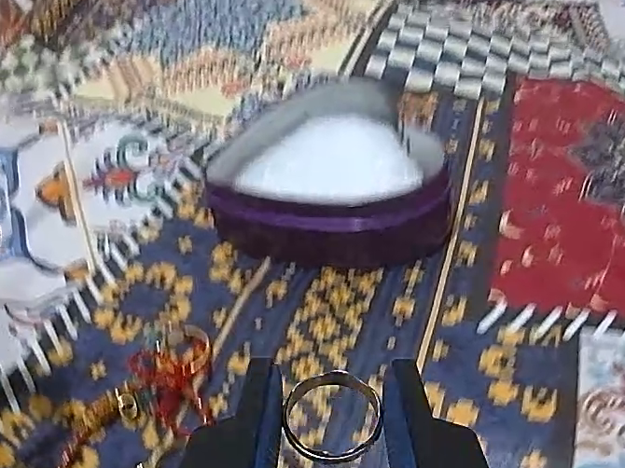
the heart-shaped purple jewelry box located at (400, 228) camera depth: 21.7 cm
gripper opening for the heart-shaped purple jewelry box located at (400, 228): 9.9 cm
